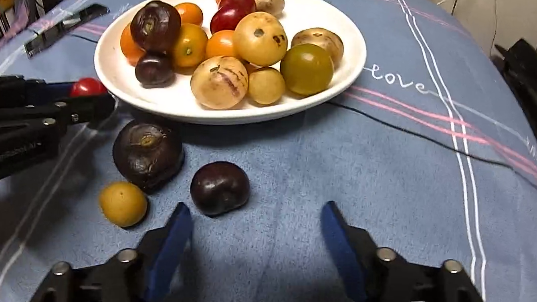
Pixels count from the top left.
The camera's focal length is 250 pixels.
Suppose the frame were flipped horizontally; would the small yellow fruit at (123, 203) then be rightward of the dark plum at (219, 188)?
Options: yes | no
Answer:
yes
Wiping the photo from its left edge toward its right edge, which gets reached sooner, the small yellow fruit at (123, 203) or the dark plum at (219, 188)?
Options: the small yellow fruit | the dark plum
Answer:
the small yellow fruit
